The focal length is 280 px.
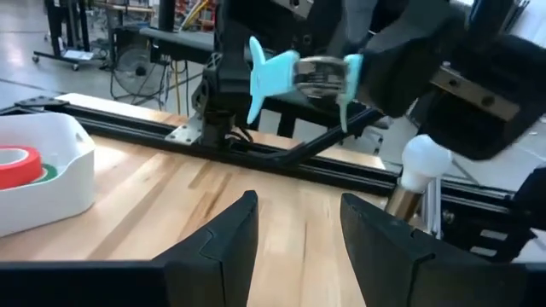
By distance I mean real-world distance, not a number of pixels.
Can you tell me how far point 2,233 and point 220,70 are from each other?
1.084 feet

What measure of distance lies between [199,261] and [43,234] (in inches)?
13.38

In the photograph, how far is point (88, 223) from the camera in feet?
1.047

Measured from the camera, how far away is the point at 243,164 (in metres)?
0.498

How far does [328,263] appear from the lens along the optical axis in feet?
1.098

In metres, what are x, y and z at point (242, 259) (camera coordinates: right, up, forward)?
(-0.009, -0.029, 0.078)

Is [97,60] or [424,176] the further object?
[97,60]

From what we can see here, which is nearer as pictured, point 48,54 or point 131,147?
point 131,147

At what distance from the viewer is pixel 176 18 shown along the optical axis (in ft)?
2.791

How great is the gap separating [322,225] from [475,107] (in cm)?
27.1

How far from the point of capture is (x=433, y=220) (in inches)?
16.34

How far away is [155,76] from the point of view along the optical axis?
10.012 ft

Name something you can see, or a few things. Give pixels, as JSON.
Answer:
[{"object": "light blue claw-shaped staple remover", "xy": [300, 72]}]

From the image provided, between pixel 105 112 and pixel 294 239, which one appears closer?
pixel 294 239

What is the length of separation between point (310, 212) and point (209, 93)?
0.252 m

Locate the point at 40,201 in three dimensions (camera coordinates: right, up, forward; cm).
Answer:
(-24.7, -4.8, 28.7)

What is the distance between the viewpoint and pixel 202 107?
0.463m

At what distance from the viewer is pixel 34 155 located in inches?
12.76
